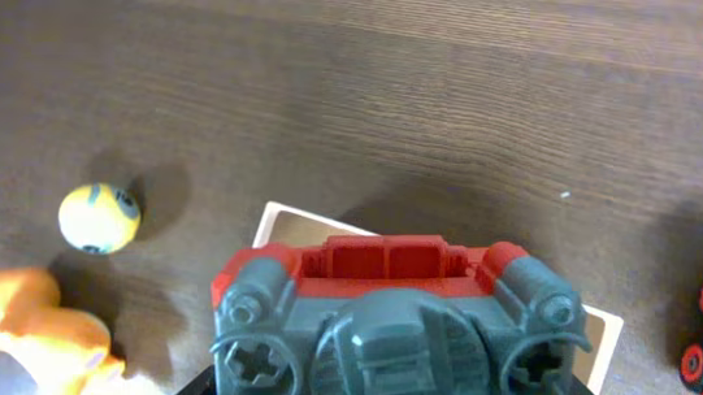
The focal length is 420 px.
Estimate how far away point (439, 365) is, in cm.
7.1
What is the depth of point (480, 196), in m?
0.309
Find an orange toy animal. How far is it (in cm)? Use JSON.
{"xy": [53, 337], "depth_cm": 32.5}
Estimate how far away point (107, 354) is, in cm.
34.6
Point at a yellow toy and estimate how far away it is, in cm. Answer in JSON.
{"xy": [99, 213], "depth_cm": 33.5}
